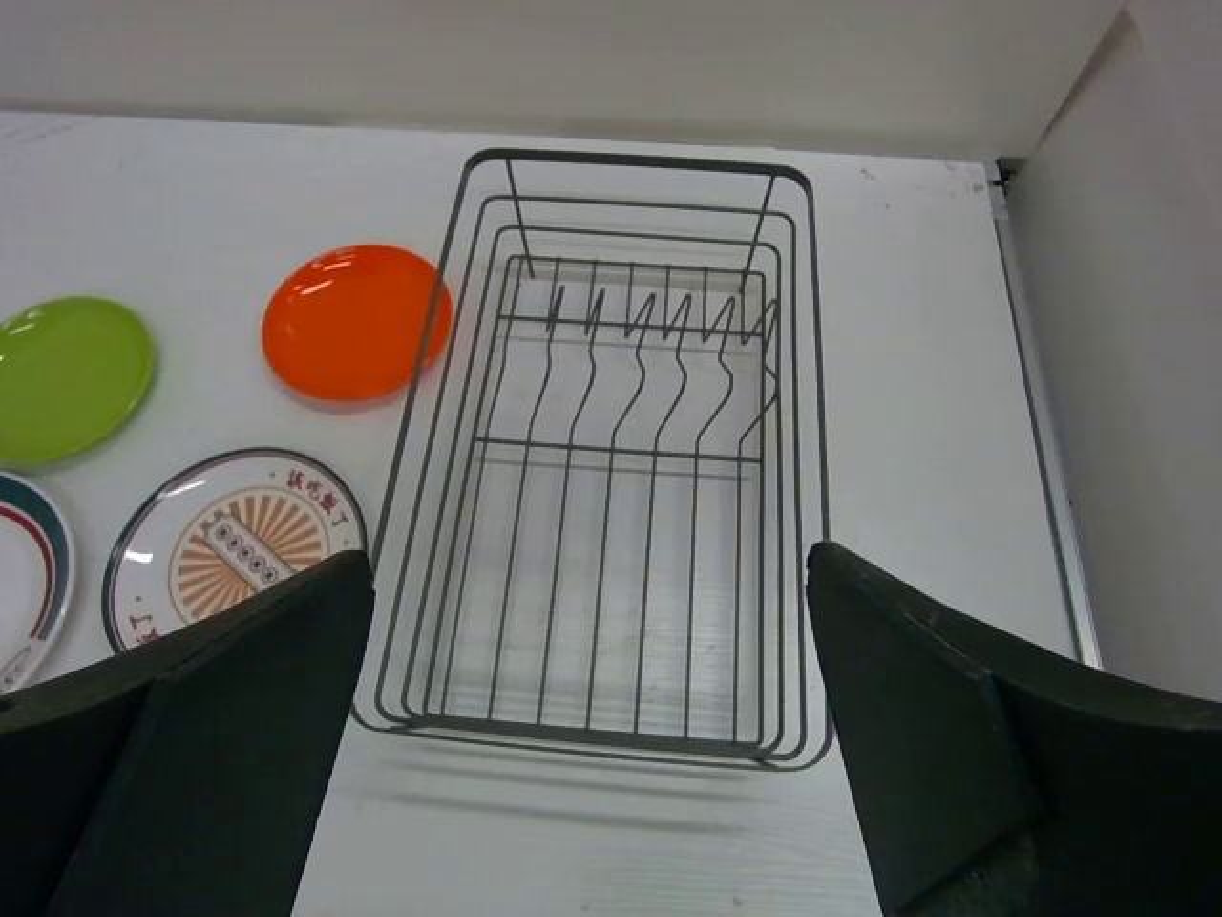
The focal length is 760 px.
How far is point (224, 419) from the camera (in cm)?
57.6
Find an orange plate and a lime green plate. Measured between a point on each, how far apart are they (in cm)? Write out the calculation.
Orange plate: pixel (346, 319), depth ≈ 61.0 cm
Lime green plate: pixel (79, 354), depth ≈ 59.7 cm
Gap across the image ≈ 21.3 cm
Depth gap = 61.0 − 59.7 = 1.3 cm
Total distance = √(gap across the image² + depth gap²) = √(21.3² + 1.3²) = 21.3 cm
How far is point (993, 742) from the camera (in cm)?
7.5
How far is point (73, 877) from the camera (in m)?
0.068
